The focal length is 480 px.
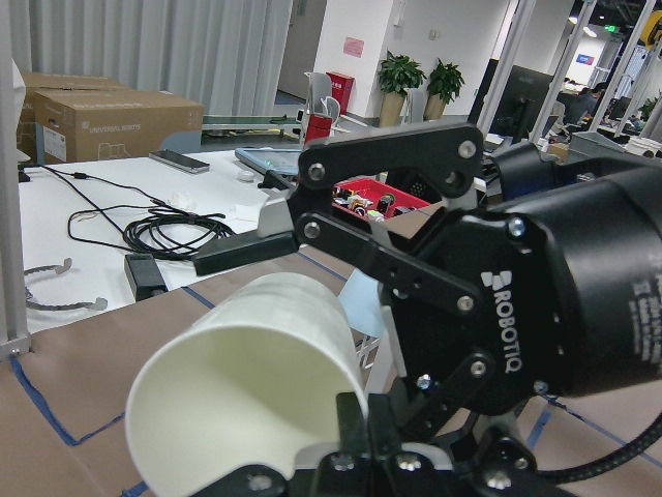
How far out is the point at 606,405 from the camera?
67.0cm

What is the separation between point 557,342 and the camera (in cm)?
15.9

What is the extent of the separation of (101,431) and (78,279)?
0.401m

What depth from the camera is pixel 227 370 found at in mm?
199

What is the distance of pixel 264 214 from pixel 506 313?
0.295 ft

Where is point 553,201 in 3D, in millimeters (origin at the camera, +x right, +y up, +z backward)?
(74, 17, -162)

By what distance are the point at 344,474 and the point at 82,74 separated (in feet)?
12.735

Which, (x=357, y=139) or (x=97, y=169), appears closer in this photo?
(x=357, y=139)

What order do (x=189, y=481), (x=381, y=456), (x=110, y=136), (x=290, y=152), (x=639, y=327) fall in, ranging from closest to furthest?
(x=381, y=456) < (x=639, y=327) < (x=189, y=481) < (x=290, y=152) < (x=110, y=136)

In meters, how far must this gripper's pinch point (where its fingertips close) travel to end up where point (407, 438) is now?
0.027

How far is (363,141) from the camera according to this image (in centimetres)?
15.2

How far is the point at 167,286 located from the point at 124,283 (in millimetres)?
67

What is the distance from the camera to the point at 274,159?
4.867 ft

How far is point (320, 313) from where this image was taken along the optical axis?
17.6 centimetres

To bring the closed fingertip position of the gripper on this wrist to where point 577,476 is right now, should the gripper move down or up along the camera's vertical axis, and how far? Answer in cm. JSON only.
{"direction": "down", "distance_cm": 5.0}

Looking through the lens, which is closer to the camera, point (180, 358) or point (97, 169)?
point (180, 358)

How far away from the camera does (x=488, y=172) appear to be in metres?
0.211

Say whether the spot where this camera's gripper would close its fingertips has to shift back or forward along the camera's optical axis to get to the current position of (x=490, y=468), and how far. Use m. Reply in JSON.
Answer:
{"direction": "back", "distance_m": 0.050}

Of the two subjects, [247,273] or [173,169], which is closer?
[247,273]

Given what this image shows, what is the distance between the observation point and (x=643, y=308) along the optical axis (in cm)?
14.4

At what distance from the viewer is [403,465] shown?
0.369 ft

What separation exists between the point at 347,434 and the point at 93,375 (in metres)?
0.461

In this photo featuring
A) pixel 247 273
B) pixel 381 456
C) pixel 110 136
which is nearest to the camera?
pixel 381 456

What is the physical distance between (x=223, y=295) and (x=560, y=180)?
1.805 ft

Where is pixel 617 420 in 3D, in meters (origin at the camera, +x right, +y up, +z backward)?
(0.380, -0.229, -0.642)

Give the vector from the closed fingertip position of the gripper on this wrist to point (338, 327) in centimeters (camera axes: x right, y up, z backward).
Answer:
(-1.1, 2.9, -1.8)

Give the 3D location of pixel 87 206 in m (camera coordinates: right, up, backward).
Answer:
(-0.515, 0.092, -1.004)
